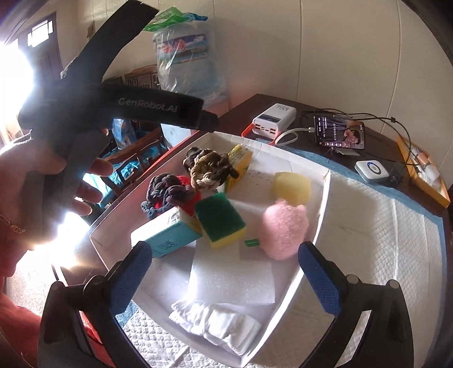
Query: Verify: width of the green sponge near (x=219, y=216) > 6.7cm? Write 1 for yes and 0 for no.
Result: 0
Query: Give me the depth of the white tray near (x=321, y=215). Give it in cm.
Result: ~20cm
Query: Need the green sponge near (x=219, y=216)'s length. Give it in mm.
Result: ~61mm
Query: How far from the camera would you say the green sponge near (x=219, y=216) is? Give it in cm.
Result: ~19cm
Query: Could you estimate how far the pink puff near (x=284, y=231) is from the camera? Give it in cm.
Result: ~18cm
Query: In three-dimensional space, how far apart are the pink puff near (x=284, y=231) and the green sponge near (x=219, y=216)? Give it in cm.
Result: ~7cm
